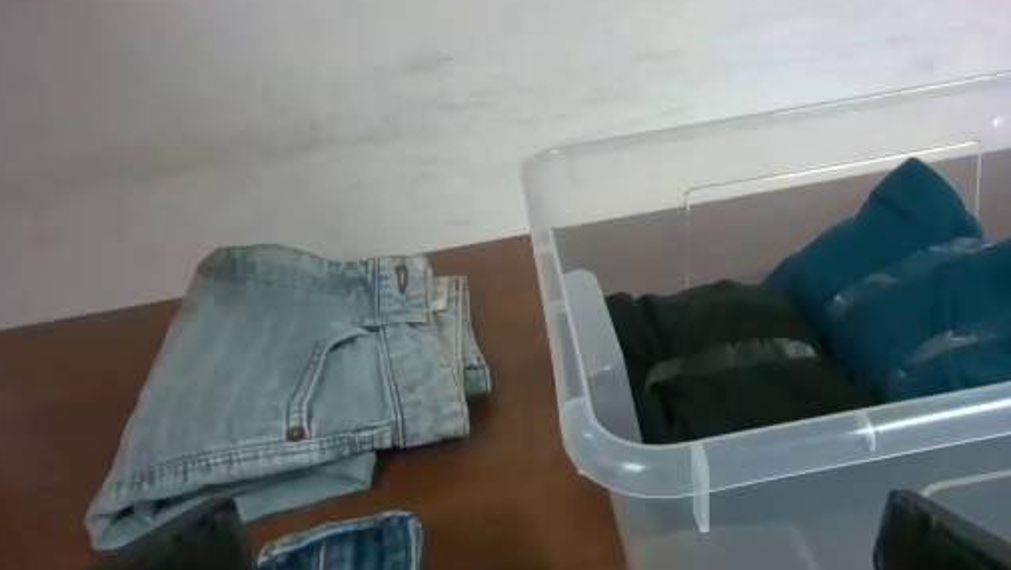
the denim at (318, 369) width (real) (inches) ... 8
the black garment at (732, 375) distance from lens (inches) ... 12
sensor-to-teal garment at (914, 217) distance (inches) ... 14
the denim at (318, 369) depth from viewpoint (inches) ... 15
